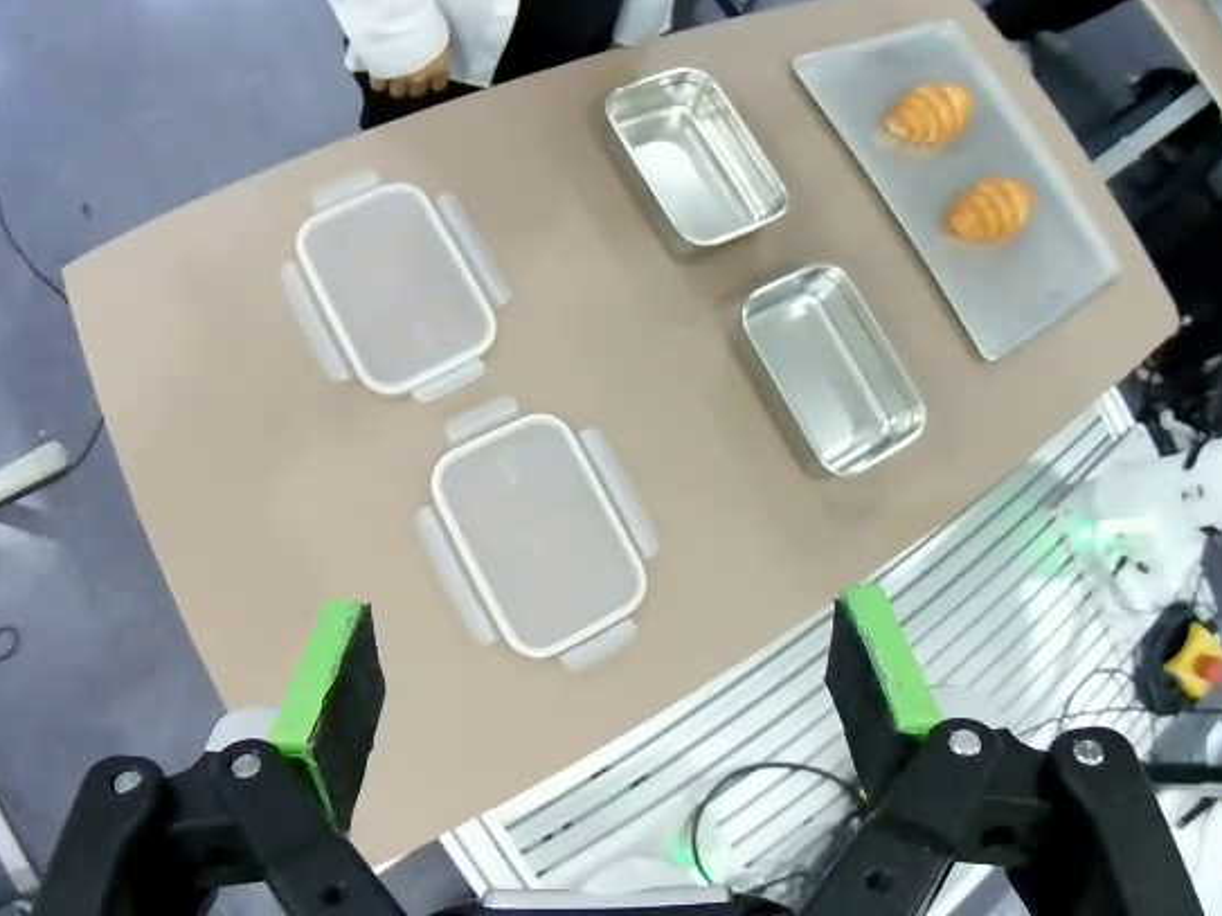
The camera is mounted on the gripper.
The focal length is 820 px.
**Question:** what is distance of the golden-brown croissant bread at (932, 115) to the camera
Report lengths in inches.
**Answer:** 34.0 in

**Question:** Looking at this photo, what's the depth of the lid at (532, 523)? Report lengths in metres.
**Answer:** 0.671 m

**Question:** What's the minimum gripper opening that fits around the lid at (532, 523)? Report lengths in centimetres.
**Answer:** 13.1 cm

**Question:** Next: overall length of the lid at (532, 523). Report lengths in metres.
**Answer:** 0.190 m

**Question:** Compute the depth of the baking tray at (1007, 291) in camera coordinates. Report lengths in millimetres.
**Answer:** 859 mm

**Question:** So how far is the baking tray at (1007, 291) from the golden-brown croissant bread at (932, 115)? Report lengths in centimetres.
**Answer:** 22.1 cm

